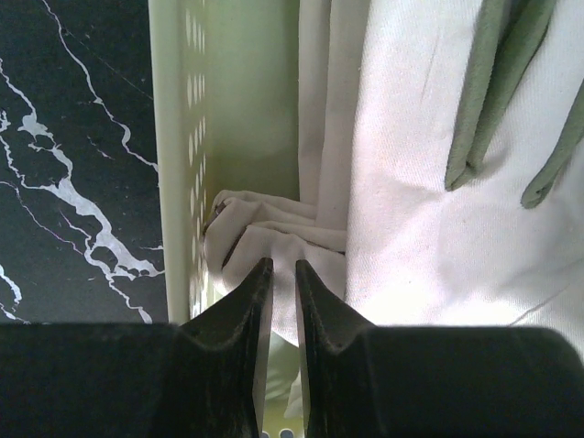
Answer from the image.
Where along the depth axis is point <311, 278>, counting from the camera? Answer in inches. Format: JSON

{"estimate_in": 4.6}

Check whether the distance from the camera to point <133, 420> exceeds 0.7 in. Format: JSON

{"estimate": true}

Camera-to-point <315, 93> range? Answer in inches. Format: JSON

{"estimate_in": 5.8}

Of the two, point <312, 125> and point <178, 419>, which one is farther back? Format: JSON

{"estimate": "point <312, 125>"}

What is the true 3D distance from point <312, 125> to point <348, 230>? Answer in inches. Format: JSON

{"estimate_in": 2.1}

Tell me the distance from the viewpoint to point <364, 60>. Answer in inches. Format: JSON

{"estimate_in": 4.1}

